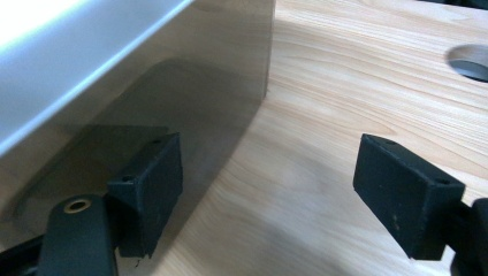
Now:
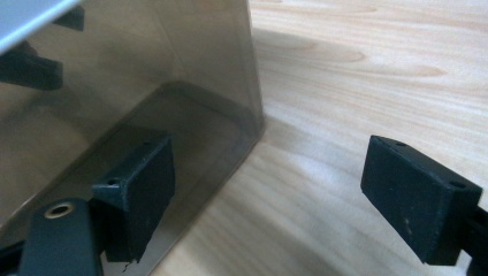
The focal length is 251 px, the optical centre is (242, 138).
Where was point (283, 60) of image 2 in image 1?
[280, 206]
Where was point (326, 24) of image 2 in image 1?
[330, 145]
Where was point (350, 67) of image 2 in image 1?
[374, 237]
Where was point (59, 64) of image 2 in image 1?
moved
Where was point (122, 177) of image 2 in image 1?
on the gripper
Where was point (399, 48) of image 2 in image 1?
hidden
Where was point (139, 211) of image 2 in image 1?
on the gripper
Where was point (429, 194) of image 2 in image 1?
on the gripper
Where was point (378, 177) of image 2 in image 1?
on the gripper
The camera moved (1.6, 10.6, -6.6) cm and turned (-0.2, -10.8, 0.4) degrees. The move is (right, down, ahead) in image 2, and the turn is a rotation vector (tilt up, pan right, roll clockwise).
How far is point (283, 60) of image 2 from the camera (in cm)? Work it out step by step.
Same point in image 1: (280, 206)
Lens distortion: small
Without the rotation = (280, 206) rotated by (0.2, 10.8, -0.4) degrees = (331, 208)
Disparity in y = 208 - 60 = 148 px
Pixels from centre = 208 - 138 = 70 px
Depth = (focal length * move down - pixels from centre * move ahead) / disparity = (251 * 10.6 - 70 * (-6.6)) / 148 = (2660.6 - (-462)) / 148 = 3122.6 / 148 = 21.1 cm
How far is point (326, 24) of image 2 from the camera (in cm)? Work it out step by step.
Same point in image 1: (330, 145)
Lens distortion: small
Without the rotation = (330, 145) rotated by (0.2, 10.8, -0.4) degrees = (388, 144)
Disparity in y = 144 - 24 = 120 px
Pixels from centre = 144 - 138 = 6 px
Depth = (focal length * move down - pixels from centre * move ahead) / disparity = (251 * 10.6 - 6 * (-6.6)) / 120 = (2660.6 - (-39.6)) / 120 = 2700.2 / 120 = 22.5 cm
